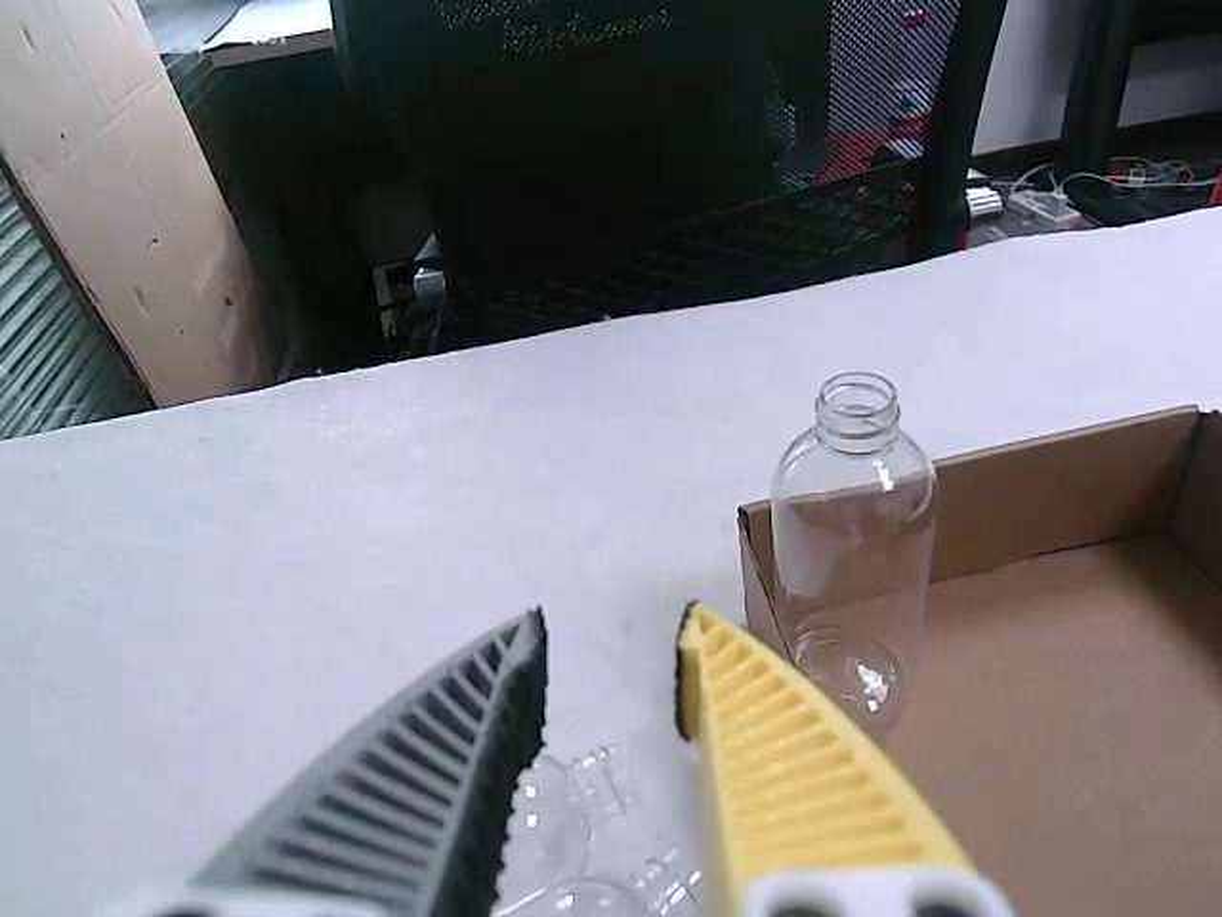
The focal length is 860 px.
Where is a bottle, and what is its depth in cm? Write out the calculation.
Position in the image: (854, 486)
Edges: (776, 555), (930, 555)
Size in pixels = 930 - 776 = 154 px
Actual size: about 3.8 cm
Depth = focal length * actual size / size in pixels = 860 * 3.8 / 154 = 21.2 cm
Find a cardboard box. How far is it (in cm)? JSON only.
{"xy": [1058, 734], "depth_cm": 25.1}
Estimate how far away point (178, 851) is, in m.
0.26
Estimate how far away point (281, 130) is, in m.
1.32
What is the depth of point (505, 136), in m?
0.62
